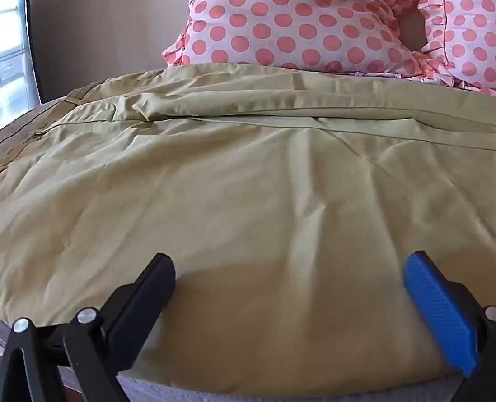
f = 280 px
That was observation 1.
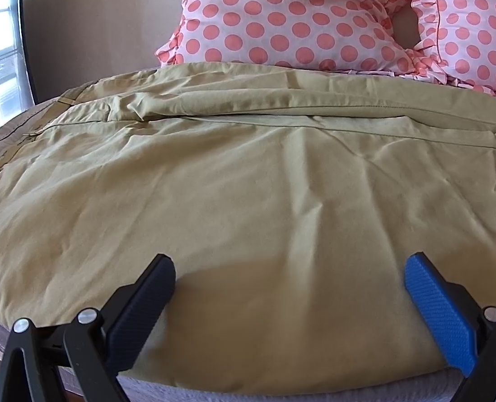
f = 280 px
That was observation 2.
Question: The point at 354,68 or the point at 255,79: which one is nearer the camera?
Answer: The point at 255,79.

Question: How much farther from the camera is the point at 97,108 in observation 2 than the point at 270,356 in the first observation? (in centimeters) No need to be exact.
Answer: 18 cm.

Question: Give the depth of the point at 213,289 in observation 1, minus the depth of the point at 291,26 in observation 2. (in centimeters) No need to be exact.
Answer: -25 cm.

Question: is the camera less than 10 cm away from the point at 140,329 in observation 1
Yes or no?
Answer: Yes.

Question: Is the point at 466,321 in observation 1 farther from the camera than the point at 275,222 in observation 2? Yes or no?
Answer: No.

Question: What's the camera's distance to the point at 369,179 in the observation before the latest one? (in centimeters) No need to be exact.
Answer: 15 cm.

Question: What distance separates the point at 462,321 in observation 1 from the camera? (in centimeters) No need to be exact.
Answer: 5 cm.

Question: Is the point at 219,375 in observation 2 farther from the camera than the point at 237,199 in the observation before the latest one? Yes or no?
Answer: No.

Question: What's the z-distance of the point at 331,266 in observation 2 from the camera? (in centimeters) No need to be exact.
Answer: 11 cm.

